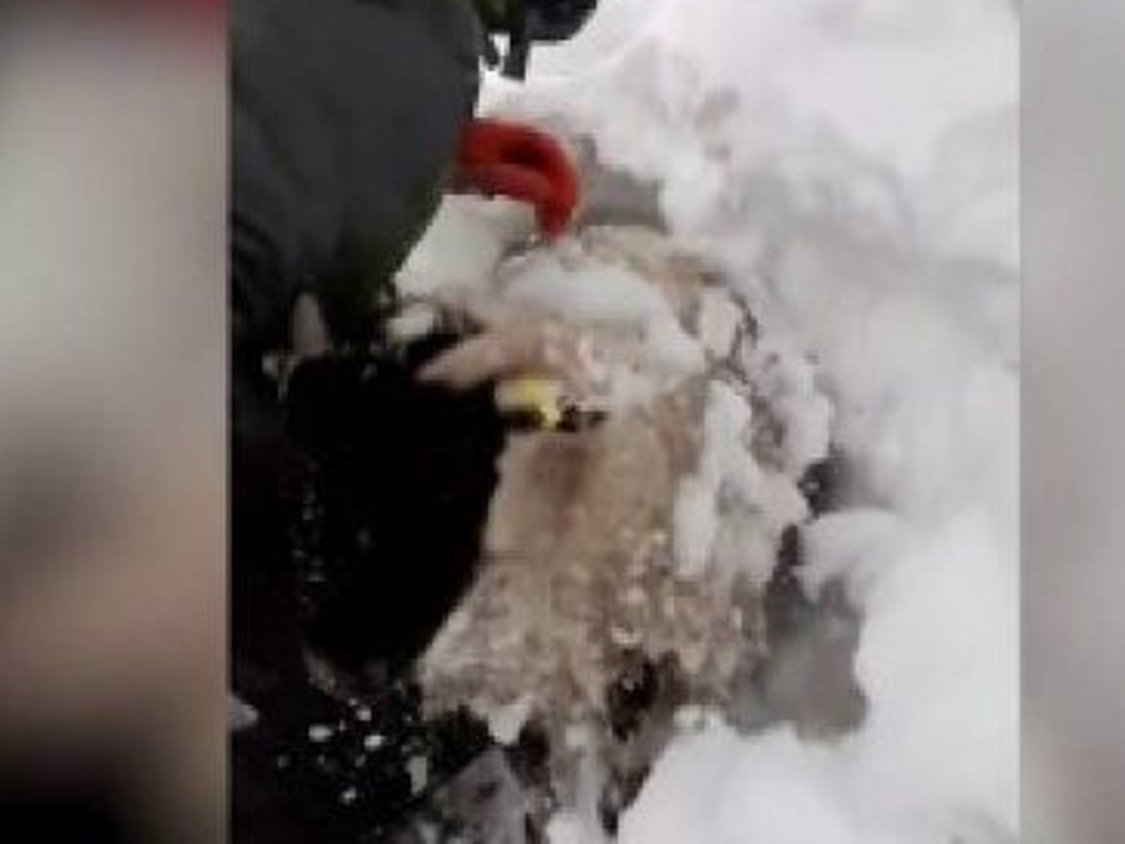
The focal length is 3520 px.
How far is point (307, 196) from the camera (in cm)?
278.6
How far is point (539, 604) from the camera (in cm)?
279.5
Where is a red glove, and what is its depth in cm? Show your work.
Position in the image: (517, 168)
Endpoints: (462, 134), (576, 205)
Size in the image = sqrt((576 - 462)^2 + (205 - 134)^2) = 134 px
Real size: about 10.7 cm
Depth = focal length * real size / size in the image = 3520 * 10.7 / 134 = 281.1 cm
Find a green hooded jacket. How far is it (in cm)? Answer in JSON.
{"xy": [347, 26], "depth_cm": 280.7}
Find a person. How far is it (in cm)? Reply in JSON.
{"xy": [387, 44], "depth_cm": 281.0}
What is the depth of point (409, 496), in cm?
278.4
